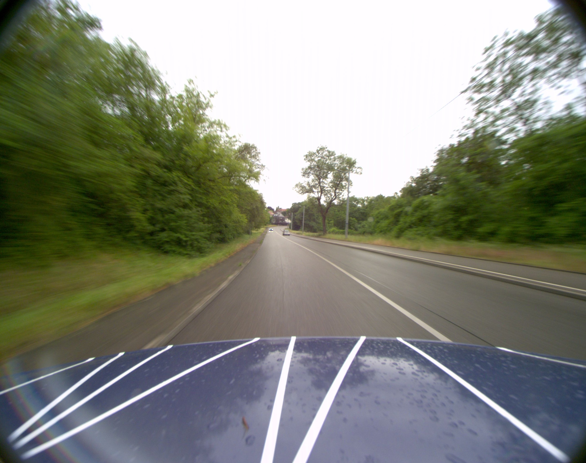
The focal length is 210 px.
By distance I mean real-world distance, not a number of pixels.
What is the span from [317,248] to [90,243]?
44.5 ft

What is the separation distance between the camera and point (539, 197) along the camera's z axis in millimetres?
10424

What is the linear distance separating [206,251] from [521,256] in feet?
49.2

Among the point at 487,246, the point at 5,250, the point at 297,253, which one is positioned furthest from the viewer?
the point at 297,253

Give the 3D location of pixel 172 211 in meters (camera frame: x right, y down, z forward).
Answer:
(-6.81, -1.22, 11.51)

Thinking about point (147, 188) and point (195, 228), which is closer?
point (147, 188)

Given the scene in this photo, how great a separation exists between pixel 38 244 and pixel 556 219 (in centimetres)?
1816

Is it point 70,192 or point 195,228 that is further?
point 195,228

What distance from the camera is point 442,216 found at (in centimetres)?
1337

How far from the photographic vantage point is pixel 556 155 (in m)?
8.67

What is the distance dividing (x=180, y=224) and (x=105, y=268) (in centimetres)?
440

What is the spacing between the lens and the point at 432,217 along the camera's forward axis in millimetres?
17203

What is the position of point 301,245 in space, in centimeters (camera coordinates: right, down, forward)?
(79, 119, 2091)

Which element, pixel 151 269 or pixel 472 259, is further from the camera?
pixel 472 259

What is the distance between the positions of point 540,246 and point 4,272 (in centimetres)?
1870

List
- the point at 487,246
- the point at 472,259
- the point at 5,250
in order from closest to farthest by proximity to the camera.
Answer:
the point at 5,250 < the point at 472,259 < the point at 487,246

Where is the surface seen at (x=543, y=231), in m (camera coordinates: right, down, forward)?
(11.67, -0.10, 9.63)

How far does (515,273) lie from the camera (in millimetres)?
6547

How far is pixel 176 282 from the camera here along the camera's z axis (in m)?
6.03

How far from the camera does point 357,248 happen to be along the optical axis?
15176 mm

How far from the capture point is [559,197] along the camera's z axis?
10048 mm

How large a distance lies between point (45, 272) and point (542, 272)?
14.7 metres

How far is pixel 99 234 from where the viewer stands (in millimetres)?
7405
